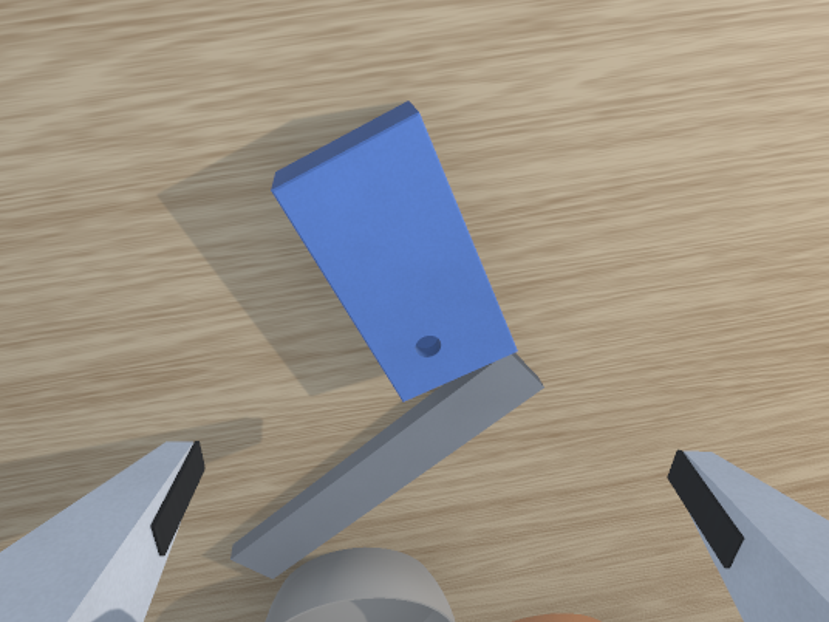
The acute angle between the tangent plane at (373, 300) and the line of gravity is 90°.
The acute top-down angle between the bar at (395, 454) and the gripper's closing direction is 43°.
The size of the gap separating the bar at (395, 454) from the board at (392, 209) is 0.6 cm.
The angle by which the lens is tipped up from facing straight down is 32°.
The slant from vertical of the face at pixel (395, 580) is 9°.
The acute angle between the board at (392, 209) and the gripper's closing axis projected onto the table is 64°.
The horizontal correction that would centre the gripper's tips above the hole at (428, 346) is 1.0 cm.
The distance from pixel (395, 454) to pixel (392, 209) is 9.1 cm.
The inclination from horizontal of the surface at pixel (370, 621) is 0°.
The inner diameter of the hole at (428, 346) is 0.7 cm.
